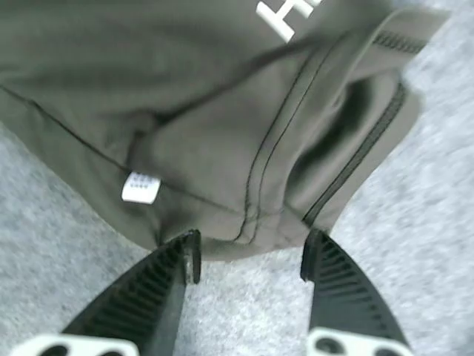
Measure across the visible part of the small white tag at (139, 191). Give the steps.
Real size ≈ 1.4 cm
Edges: (137, 203), (144, 175)
Apparent size = √((144 − 137)² + (203 − 175)²) = 29 px
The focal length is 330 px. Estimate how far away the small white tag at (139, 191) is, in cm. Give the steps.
Distance = focal length × real size / apparent size = 330 × 1.4 / 29 = 15.9 cm
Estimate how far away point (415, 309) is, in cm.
19.3
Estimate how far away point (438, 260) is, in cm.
18.9
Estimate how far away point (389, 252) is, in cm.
18.7
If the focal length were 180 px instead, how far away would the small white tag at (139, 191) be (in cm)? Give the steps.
Distance = focal length × real size / apparent size = 180 × 1.4 / 29 = 8.7 cm
